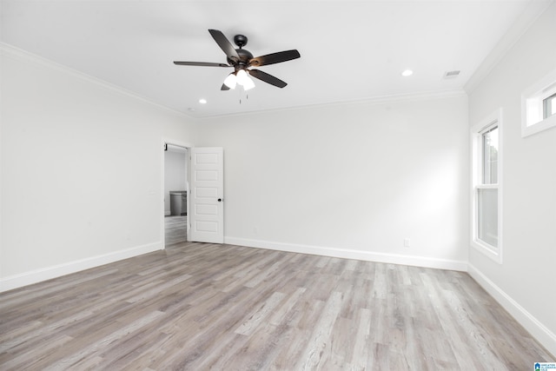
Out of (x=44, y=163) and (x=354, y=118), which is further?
(x=354, y=118)

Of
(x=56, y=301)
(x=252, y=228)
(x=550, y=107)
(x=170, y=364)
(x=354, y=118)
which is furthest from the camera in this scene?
(x=252, y=228)

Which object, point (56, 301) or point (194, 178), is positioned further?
point (194, 178)

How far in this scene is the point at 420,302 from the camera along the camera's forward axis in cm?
272

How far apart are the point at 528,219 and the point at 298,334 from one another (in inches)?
93.3

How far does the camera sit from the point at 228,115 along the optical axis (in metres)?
5.41

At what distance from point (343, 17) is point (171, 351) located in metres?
3.24

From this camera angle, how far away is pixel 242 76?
8.52 ft

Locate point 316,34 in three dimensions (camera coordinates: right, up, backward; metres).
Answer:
(0.41, 1.58, -2.49)

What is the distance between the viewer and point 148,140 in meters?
4.62

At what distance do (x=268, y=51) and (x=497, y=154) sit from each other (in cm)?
309

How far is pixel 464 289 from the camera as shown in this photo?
10.1 feet

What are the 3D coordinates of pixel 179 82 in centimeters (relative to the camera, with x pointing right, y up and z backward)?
(-155, 161, -375)

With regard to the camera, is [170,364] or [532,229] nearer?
[170,364]

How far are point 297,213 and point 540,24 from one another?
385 centimetres

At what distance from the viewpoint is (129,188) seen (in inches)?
169

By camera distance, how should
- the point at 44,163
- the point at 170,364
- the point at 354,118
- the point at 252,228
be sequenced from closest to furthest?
1. the point at 170,364
2. the point at 44,163
3. the point at 354,118
4. the point at 252,228

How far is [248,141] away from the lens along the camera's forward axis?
17.1ft

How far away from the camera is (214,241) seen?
17.8 ft

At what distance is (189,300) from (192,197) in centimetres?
325

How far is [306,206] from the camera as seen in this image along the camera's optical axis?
473 centimetres

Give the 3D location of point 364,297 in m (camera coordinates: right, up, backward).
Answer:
(1.03, -1.33, -2.83)

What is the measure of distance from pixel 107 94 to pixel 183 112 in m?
1.57
